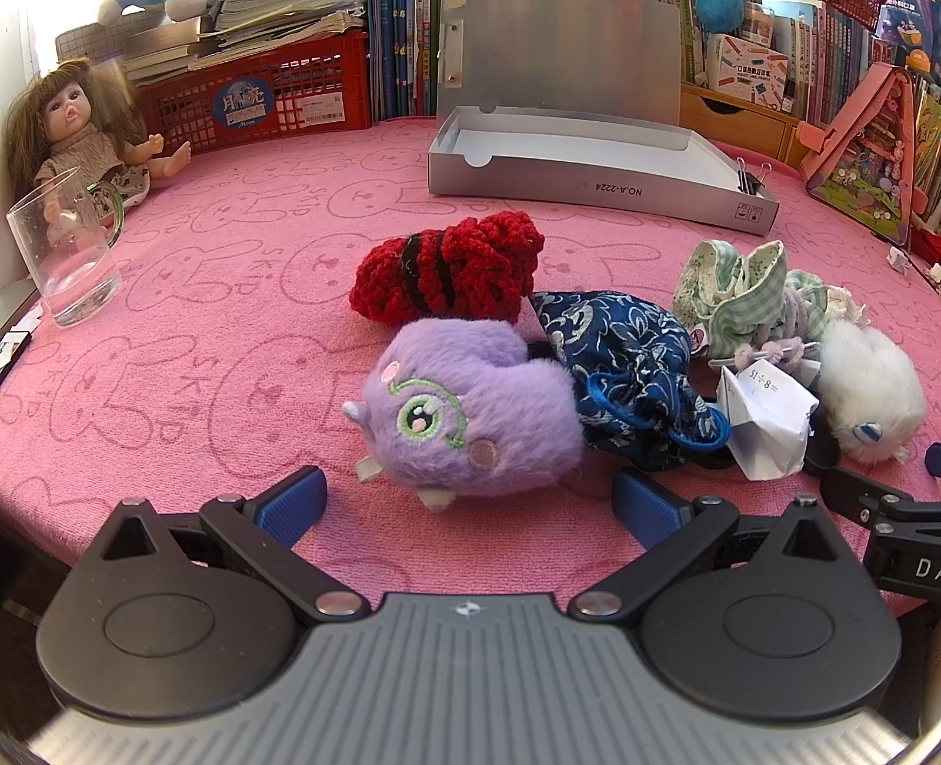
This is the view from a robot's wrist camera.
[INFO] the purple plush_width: 0.070 m
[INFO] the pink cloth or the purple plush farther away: the pink cloth
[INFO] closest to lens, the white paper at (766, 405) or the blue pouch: the white paper
